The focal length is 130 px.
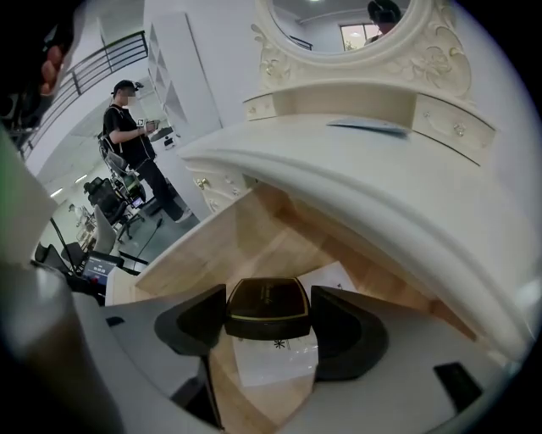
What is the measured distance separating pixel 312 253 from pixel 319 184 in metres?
0.137

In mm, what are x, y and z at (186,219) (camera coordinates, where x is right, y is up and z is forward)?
(-978, 33, 1371)

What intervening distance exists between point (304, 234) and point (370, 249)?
0.099m

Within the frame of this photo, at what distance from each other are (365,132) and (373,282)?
180mm

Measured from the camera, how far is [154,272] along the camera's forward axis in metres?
0.117

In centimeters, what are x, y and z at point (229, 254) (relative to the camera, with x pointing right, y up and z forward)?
(-6.1, -5.1, 19.2)

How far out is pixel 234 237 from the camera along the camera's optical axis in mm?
186

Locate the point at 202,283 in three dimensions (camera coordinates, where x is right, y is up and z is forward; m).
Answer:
(-0.101, -0.094, 0.171)

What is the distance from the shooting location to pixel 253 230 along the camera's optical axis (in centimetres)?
21.0

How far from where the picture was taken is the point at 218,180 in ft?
0.897

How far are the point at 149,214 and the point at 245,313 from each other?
2374 mm

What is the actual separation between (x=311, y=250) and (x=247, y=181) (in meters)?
0.142

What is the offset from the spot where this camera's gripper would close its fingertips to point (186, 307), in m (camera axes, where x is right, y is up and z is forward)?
(-0.041, 0.004, -0.048)

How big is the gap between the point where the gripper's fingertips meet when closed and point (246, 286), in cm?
1.3

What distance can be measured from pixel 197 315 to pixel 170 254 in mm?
98

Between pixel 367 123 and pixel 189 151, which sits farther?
pixel 189 151

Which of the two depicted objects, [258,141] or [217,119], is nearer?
[258,141]

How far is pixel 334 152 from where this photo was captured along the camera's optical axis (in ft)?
0.252

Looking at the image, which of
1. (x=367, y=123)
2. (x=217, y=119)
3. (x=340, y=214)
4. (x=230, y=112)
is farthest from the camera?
(x=217, y=119)

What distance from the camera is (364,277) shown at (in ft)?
0.442

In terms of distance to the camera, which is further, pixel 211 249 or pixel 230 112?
pixel 230 112

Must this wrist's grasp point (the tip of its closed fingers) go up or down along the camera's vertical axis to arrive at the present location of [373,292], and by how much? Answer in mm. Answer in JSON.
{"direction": "down", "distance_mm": 33}

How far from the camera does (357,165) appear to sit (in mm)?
60

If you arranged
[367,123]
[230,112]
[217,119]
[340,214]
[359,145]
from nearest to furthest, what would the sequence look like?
[340,214]
[359,145]
[367,123]
[230,112]
[217,119]

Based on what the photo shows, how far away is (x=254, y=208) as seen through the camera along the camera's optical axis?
192 mm

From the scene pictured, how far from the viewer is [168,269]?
0.130m

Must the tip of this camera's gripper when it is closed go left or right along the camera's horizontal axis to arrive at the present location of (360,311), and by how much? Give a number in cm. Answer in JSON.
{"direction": "right", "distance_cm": 5.7}
